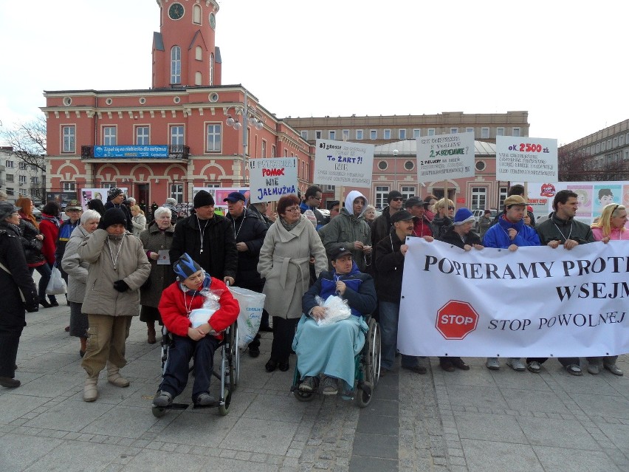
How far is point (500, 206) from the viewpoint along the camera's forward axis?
39969 mm

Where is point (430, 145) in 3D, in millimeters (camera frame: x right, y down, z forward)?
(1830, -1429, 7445)

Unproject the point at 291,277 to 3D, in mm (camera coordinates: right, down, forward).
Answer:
(-258, 459, 5250)

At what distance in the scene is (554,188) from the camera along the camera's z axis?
15352mm

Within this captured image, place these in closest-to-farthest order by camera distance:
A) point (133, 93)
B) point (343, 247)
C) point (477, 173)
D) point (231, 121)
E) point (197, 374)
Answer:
point (197, 374) → point (343, 247) → point (231, 121) → point (133, 93) → point (477, 173)

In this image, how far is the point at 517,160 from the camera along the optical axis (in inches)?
277

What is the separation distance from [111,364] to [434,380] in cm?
342

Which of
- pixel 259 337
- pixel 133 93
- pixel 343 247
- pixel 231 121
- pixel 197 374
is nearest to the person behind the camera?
pixel 197 374

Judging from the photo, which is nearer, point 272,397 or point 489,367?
point 272,397

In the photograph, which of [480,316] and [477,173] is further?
[477,173]

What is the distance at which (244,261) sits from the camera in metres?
5.98

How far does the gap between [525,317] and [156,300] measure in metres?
4.50

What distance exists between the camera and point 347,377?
406 cm

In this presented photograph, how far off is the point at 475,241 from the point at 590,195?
1035 cm

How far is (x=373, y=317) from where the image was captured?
585cm

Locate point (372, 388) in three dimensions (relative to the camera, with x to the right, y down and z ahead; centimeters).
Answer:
(54, 142, 441)

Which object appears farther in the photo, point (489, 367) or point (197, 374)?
point (489, 367)

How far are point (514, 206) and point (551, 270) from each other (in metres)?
0.83

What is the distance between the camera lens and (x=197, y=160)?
1483 inches

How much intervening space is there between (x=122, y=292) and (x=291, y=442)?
230cm

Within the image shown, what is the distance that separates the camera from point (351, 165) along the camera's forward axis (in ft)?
25.0

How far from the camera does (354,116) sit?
78375 mm

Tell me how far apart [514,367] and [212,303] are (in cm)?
350
